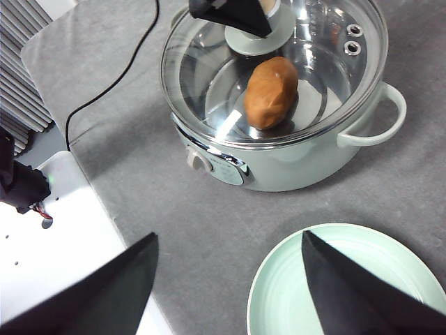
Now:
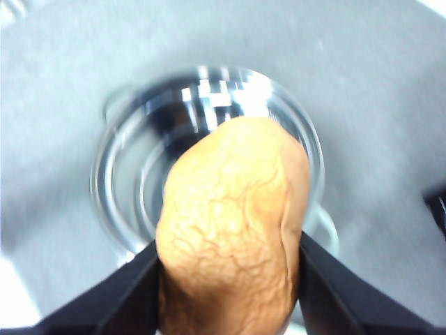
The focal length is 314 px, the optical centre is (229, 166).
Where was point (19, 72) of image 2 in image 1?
[99, 36]
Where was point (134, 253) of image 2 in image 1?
[205, 132]
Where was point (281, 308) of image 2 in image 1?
moved
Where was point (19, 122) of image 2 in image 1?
[100, 74]
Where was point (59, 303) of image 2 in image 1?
[136, 215]
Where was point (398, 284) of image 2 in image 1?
out of view
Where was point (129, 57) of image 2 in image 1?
hidden
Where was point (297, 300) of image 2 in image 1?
on the gripper
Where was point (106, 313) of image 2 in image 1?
on the gripper
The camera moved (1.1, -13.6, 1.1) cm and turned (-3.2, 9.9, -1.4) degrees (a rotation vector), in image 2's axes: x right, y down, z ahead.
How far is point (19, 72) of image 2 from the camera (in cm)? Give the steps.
Match in image 1: (99, 36)
Lens distortion: small
With the camera's turn undone = (99, 36) rotated by (3.2, -9.9, 1.4) degrees = (29, -3)
Shift in y = -3 − 72 = -75 px
Pixels from centre = -3 − 166 = -169 px
Depth = (focal length × move down − pixels from centre × move ahead) ÷ shift = (314 × (-13.6) − (-169) × 1.1) ÷ (-75) = (-4270.4 − (-185.9)) ÷ (-75) = -4084.5 ÷ (-75) = 54.5 cm
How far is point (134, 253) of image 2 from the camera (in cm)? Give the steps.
Match in image 1: (205, 132)
Lens distortion: small
With the camera's turn undone = (205, 132) rotated by (3.2, -9.9, 1.4) degrees = (150, 112)
Shift in y = 112 − 253 = -141 px
Pixels from centre = 112 − 166 = -54 px
Depth = (focal length × move down − pixels from centre × move ahead) ÷ shift = (314 × (-13.6) − (-54) × 1.1) ÷ (-141) = (-4270.4 − (-59.4)) ÷ (-141) = -4211 ÷ (-141) = 29.9 cm
